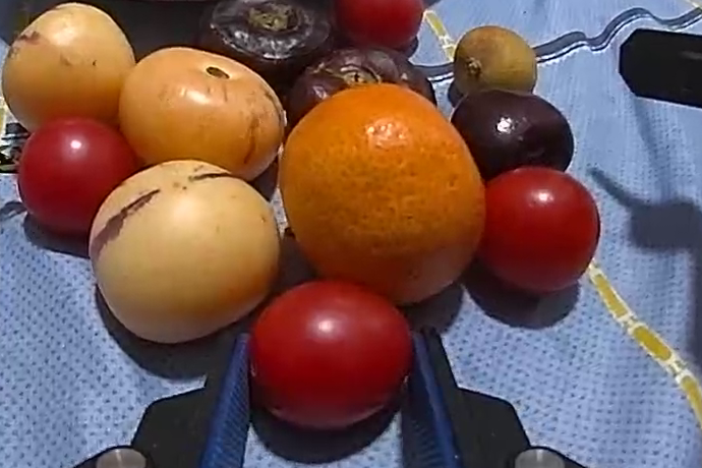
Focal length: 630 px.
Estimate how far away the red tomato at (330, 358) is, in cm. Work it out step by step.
Real size: about 2.8 cm
Opposite edges: (323, 430), (338, 282)
Size in the image = sqrt((338 - 323)^2 + (430 - 282)^2) = 149 px
Distance from the camera = focal length * real size / size in the image = 630 * 2.8 / 149 = 11.8 cm
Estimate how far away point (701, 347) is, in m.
0.134
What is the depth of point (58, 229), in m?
0.144
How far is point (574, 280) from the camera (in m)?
0.138
